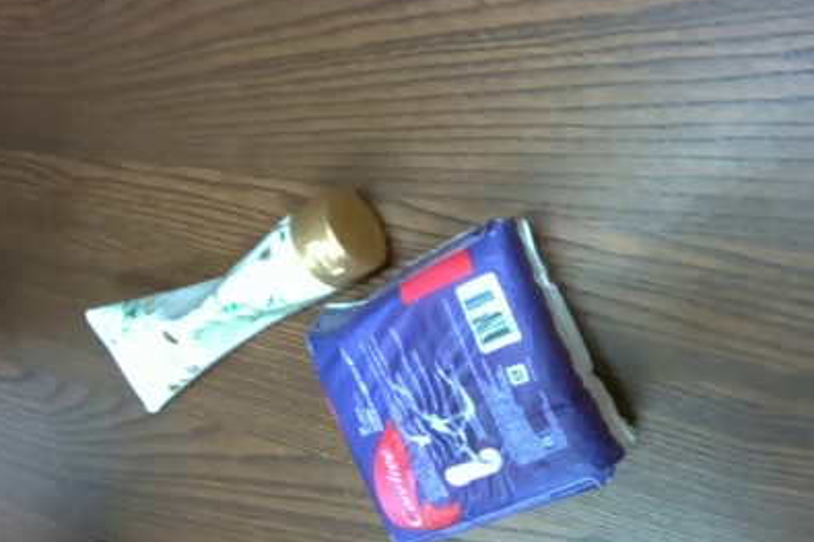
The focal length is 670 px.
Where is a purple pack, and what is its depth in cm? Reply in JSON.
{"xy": [485, 429], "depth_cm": 30.8}
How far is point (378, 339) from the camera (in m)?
0.32
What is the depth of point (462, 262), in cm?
30.0
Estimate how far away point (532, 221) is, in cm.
34.2
